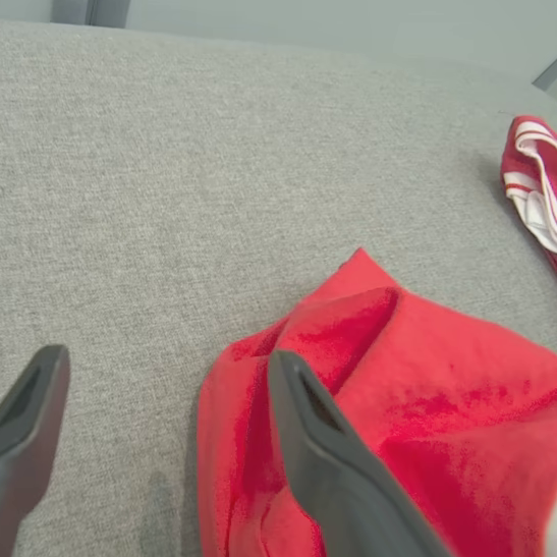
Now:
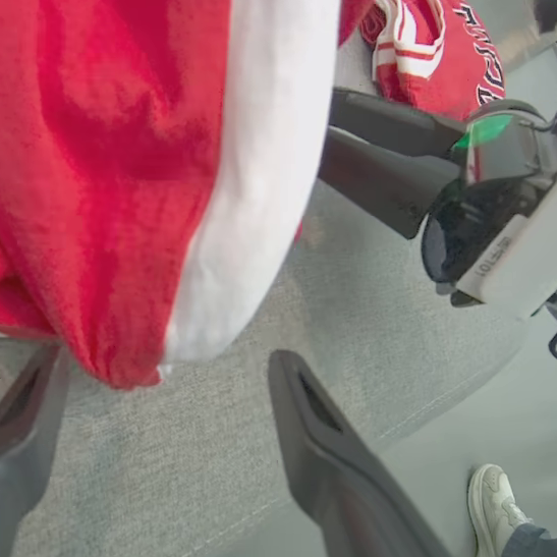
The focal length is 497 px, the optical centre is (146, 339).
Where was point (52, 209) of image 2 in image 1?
out of view
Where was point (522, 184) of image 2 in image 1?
out of view
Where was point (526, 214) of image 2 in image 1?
out of view
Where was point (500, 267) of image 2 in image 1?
out of view
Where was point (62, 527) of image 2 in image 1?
out of view
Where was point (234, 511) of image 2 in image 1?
out of view
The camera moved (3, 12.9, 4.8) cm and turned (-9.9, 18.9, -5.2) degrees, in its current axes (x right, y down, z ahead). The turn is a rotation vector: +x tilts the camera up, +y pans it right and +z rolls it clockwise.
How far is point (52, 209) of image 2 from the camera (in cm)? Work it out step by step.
Match in image 1: out of view, so can't triangulate
Depth ≈ 9.6 cm
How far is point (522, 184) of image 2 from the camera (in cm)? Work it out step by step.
Match in image 1: out of view, so can't triangulate
Depth ≈ 14.6 cm
